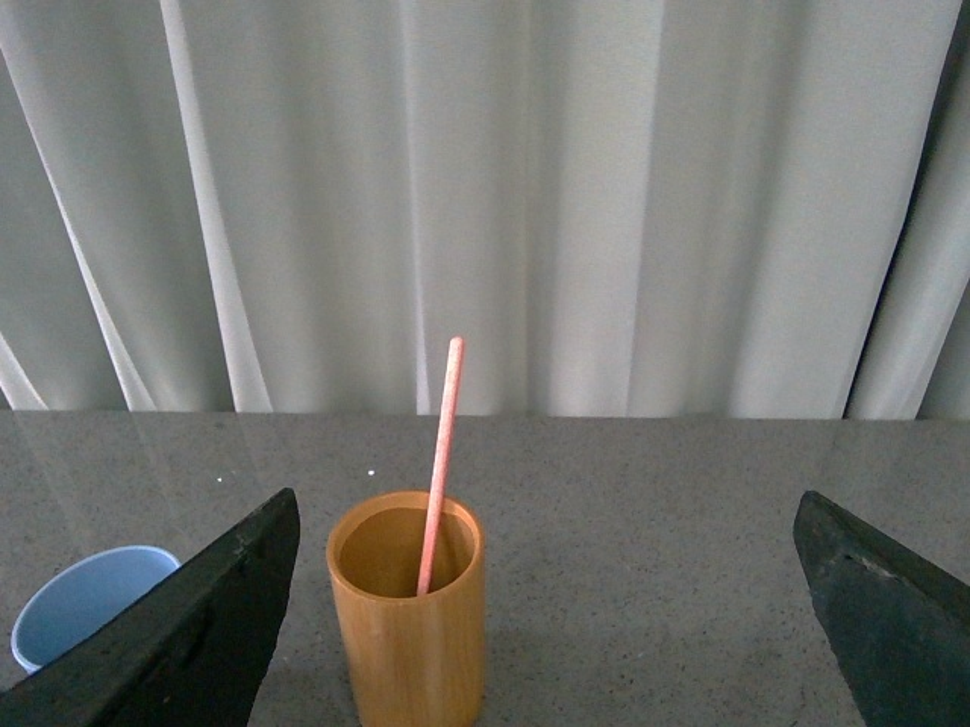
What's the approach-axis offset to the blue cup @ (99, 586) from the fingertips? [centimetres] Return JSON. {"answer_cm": 15.8}
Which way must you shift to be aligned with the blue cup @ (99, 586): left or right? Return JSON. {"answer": "left"}
